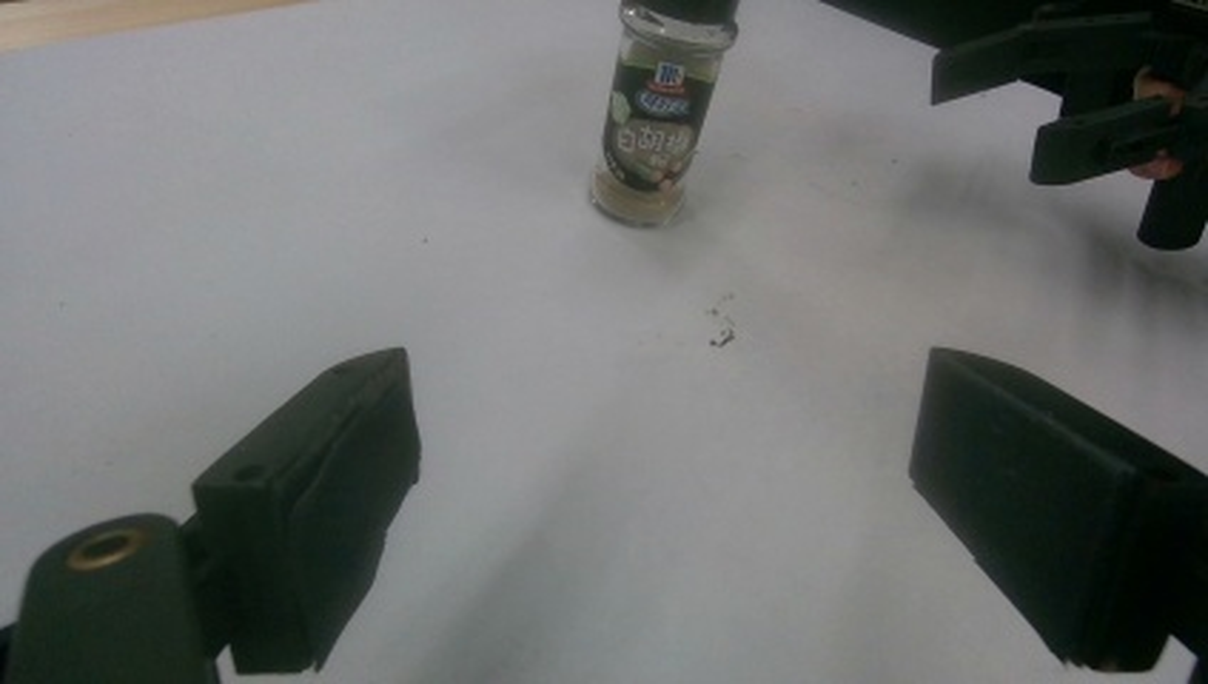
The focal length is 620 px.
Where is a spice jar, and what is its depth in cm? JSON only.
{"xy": [682, 32], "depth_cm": 20.1}
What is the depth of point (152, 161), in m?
0.231
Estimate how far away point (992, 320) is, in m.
0.262
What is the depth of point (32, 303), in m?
0.180
